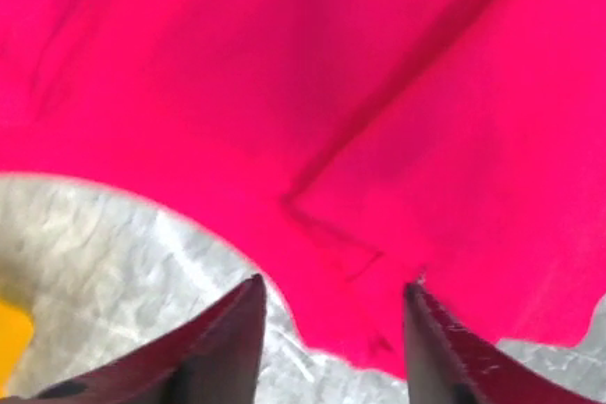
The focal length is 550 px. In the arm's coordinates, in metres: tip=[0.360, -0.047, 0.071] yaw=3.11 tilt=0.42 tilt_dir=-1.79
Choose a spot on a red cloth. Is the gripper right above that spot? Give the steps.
Red cloth: at (478, 94)
Going straight down, the gripper lands at: (327, 205)
Error right in the image ≈ 0.053 m
Error up in the image ≈ 0.041 m
Image right, in the arm's axes = (cos(yaw), sin(yaw)) = (cos(3.11), sin(3.11)) = (-1.000, 0.032)
Image up, in the arm's axes = (-sin(yaw), cos(yaw)) = (-0.032, -1.000)
Move = error right × image right + error up × image up = 0.053 × (-1.000, 0.032) + 0.041 × (-0.032, -1.000) = (-0.054, -0.039) m
New position = tip + move = (0.360, -0.047) + (-0.054, -0.039) = (0.306, -0.086) m
Length of the move = √((-0.054)² + (-0.039)²) = 0.067 m
Lined up (within 0.02 m)? 0.067 ≥ 0.02, so no
